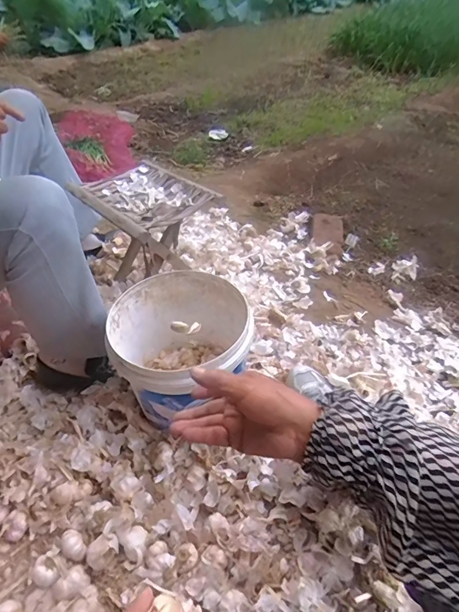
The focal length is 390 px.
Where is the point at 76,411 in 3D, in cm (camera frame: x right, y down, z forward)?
(-32.1, 22.2, 83.0)

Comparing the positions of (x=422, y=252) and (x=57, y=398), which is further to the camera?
(x=422, y=252)

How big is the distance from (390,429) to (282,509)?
1.482ft

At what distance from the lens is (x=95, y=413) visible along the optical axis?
2.658 ft

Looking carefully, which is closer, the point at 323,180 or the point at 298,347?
the point at 298,347

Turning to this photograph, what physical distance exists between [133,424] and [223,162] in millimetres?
1430

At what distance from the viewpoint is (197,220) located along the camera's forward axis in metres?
1.371

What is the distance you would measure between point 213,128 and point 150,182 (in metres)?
1.372

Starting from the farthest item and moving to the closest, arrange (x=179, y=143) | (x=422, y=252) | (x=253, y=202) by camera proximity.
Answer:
(x=179, y=143) > (x=253, y=202) > (x=422, y=252)

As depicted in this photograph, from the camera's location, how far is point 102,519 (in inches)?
26.61

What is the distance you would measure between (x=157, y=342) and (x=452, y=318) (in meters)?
1.259

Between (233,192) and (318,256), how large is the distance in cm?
48.1

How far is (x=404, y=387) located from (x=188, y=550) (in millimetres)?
543

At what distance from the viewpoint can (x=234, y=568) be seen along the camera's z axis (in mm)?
629

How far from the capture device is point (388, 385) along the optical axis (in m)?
0.824

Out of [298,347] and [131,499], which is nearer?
[131,499]

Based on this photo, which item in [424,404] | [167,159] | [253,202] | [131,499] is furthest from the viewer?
[167,159]

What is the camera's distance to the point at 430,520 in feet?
1.009

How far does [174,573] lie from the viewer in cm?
61.5

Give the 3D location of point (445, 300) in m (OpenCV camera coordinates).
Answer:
(0.835, -0.022, 1.525)

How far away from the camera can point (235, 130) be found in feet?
7.146

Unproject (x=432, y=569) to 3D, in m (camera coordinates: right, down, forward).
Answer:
(0.155, 0.201, 0.301)

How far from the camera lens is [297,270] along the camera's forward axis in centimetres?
122.9
